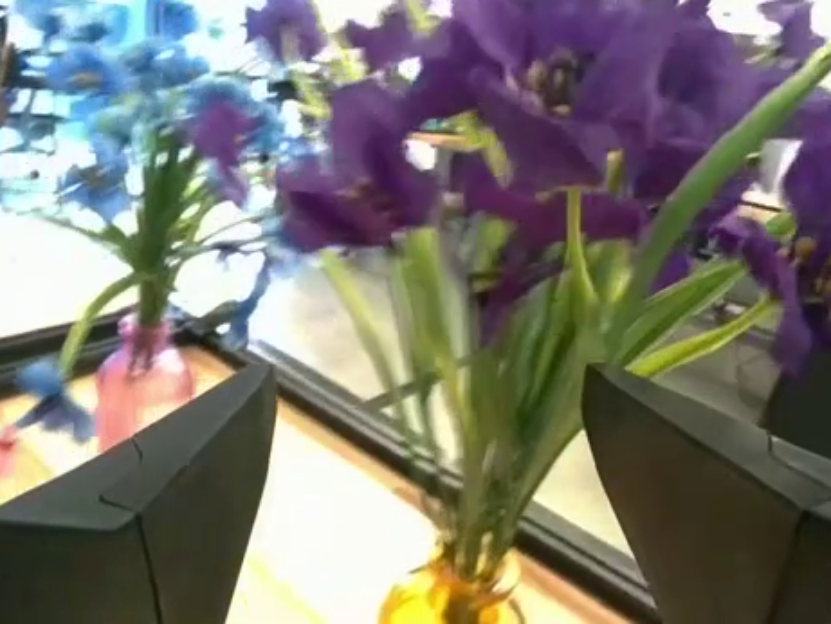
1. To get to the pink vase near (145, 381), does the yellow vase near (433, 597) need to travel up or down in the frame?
up
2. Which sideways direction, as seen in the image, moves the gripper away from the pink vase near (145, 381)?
right
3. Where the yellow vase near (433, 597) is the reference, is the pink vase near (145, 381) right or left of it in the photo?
left
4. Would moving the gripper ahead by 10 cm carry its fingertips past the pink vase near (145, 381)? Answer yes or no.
No.
